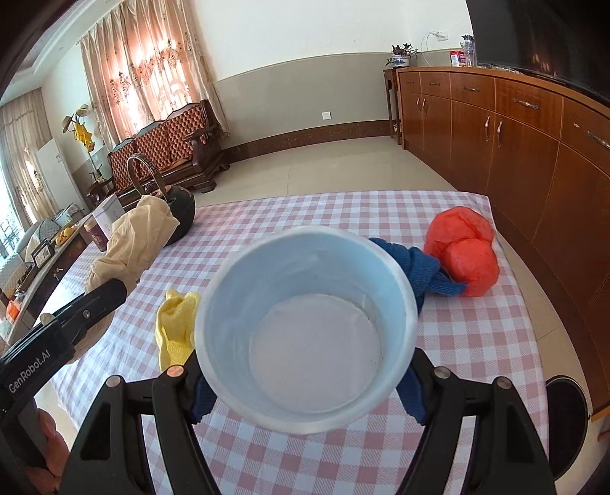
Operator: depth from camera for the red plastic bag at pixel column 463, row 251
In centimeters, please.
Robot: 18.8cm.
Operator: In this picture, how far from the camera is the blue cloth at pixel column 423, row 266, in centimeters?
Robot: 19.4cm.
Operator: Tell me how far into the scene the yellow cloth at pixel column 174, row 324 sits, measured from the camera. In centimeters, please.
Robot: 18.6cm.
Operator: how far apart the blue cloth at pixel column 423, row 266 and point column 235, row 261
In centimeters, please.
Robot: 16.7cm.
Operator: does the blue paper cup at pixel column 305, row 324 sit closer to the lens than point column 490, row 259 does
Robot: Yes.
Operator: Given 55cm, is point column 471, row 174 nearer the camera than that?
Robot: No.
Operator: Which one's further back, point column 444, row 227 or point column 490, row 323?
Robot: Point column 444, row 227.
